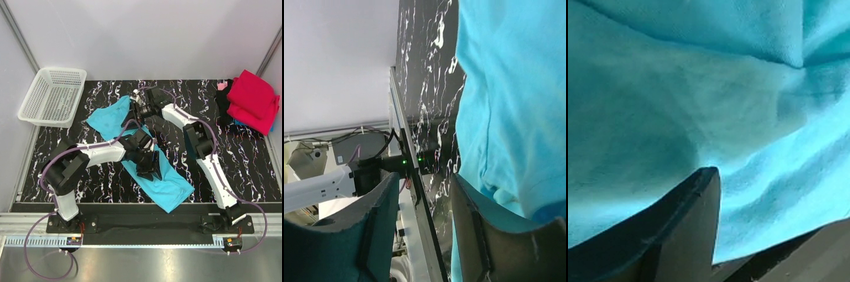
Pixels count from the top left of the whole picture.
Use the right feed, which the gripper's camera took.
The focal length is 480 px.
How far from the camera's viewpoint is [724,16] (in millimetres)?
121

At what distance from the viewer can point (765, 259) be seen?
0.870 ft

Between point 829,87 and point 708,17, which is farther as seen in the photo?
point 829,87

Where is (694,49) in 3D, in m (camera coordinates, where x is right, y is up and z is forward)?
(-0.003, 0.023, 0.123)

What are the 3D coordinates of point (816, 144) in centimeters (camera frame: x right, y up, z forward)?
(4.3, -0.1, 19.1)

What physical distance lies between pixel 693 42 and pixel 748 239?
104 mm

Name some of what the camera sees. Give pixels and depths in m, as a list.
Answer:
- turquoise t-shirt (644,0): 0.111 m

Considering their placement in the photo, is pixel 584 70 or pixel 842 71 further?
pixel 842 71

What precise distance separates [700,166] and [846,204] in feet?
0.38

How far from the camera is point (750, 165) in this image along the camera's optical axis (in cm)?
17.3

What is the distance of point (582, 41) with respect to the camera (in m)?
0.11

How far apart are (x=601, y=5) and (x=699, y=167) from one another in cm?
5.5

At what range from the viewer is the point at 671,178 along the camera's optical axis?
0.15 metres

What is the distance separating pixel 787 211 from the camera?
207 millimetres

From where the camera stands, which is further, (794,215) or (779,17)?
(794,215)

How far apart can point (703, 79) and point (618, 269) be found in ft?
0.22

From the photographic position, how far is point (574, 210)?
0.14m

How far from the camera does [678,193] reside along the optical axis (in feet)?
0.39
